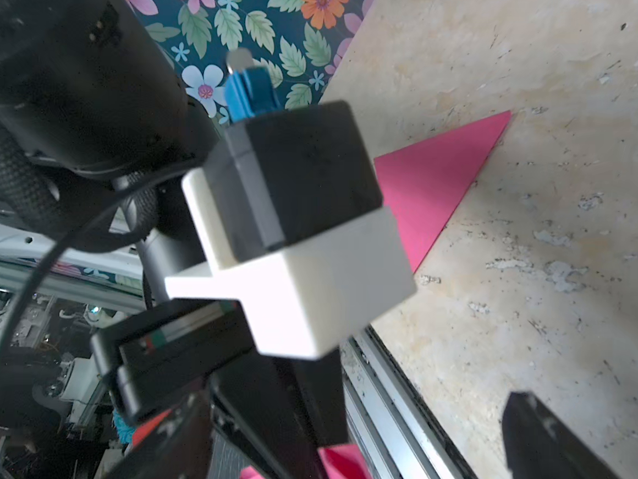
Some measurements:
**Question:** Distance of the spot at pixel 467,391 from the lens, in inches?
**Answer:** Somewhere near 11.7 in.

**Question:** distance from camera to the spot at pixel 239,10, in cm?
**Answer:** I'd estimate 62.1 cm.

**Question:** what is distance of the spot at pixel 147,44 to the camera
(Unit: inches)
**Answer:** It's 4.9 in away.

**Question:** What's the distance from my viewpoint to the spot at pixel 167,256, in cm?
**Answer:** 15.6 cm from the camera.

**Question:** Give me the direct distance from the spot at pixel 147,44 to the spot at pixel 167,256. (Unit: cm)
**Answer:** I'd say 7.5 cm.

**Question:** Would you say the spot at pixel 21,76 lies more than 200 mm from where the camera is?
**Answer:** no

